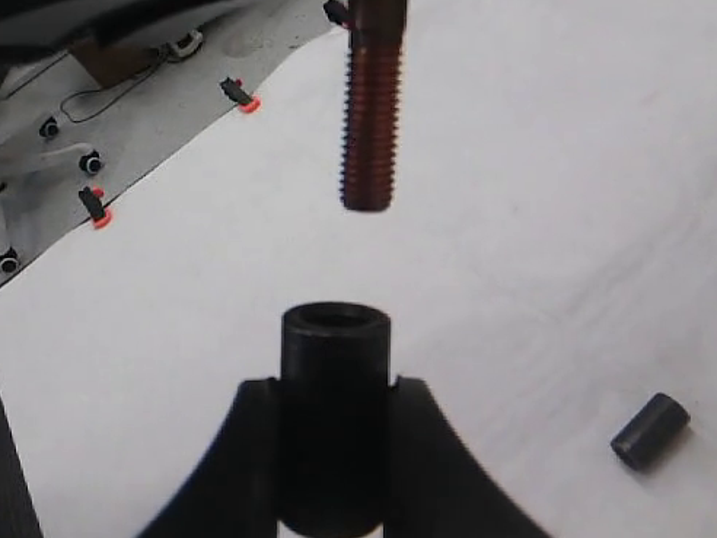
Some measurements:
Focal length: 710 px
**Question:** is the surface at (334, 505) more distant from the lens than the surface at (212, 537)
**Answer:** Yes

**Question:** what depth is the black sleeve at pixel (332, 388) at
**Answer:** 10.6 centimeters

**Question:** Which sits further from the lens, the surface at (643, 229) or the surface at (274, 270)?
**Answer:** The surface at (274, 270)

